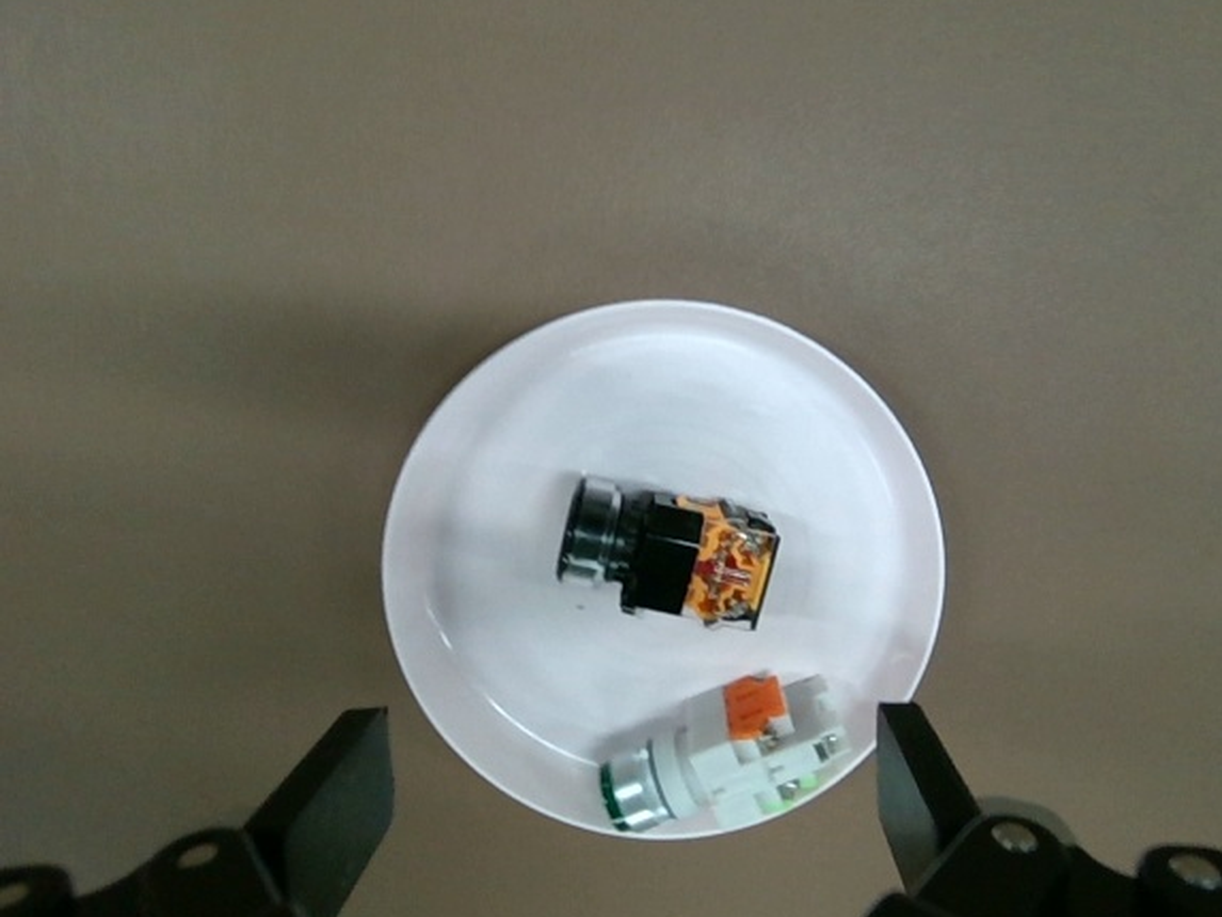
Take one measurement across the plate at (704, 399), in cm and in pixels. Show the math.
Actual span ~ 18.7 cm
Edge pixels: (386, 611), (935, 508)
Apparent span = sqrt((935 - 386)**2 + (611 - 508)**2) = 559 px
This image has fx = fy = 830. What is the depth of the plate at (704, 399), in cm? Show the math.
Distance from the camera = focal length * actual span / apparent span = 830 * 18.7 / 559 = 27.8 cm
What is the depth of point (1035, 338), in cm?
28.1
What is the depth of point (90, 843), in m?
0.300
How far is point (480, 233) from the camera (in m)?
0.273
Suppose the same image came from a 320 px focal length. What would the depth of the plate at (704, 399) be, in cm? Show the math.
Distance from the camera = focal length * actual span / apparent span = 320 * 18.7 / 559 = 10.7 cm
